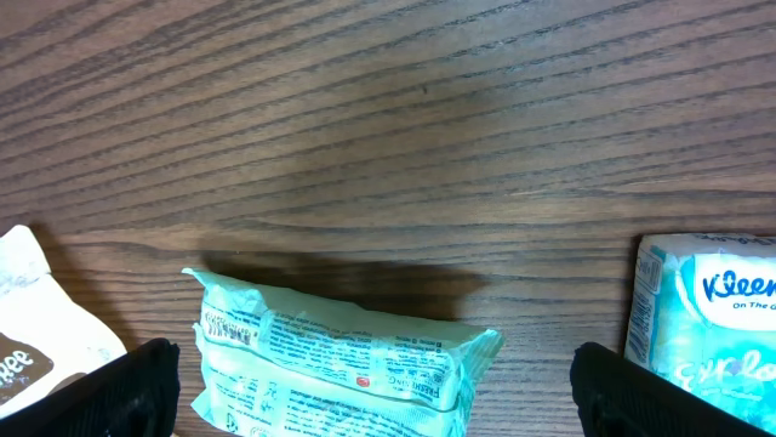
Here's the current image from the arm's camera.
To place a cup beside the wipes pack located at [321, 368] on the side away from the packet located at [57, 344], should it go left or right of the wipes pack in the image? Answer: right
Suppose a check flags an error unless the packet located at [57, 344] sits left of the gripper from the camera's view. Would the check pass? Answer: yes
